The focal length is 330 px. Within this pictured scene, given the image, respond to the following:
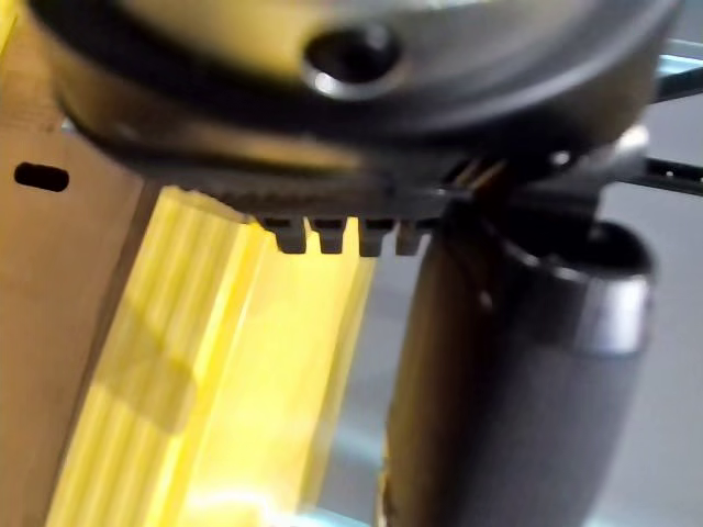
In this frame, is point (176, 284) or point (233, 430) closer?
point (176, 284)

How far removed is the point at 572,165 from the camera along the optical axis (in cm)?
5.1

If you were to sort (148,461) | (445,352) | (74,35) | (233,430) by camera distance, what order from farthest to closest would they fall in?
(233,430) > (148,461) > (445,352) > (74,35)

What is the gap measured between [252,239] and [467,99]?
13.1cm

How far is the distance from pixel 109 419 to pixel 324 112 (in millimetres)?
181

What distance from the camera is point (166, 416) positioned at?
147 mm

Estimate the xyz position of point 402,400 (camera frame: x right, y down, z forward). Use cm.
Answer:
(0.8, 2.7, 7.4)

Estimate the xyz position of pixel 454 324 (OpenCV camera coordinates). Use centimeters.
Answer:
(1.5, 0.8, 5.8)

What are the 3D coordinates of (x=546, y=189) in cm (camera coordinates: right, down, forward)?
(2.8, -1.4, 5.2)

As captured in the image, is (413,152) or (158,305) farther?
(158,305)

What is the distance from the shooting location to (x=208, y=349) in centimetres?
14.9

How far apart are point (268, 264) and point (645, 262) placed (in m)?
0.156

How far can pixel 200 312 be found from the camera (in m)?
0.146

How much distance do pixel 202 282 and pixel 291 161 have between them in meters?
0.118

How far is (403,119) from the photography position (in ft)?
0.141

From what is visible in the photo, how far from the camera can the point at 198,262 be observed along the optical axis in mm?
146

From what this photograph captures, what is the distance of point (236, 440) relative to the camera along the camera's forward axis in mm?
228

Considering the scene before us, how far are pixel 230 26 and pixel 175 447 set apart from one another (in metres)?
0.169

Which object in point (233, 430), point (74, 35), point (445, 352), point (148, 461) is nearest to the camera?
point (74, 35)

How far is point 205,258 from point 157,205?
0.114 ft

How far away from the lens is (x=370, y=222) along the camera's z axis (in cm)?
10.2

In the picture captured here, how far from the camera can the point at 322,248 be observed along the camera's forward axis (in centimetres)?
13.8
